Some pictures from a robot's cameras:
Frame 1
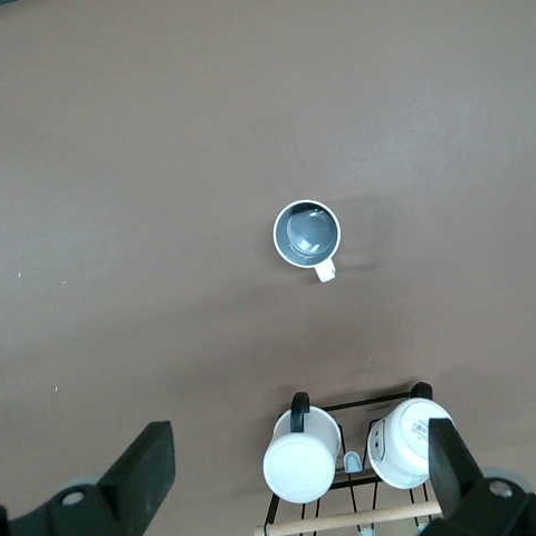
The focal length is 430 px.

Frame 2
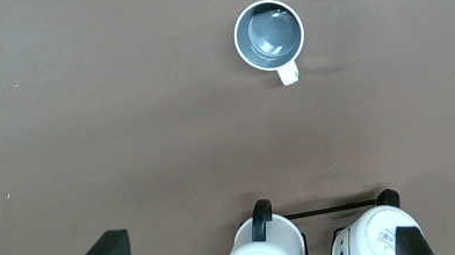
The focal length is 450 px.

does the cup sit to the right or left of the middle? right
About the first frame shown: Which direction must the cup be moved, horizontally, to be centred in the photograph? left
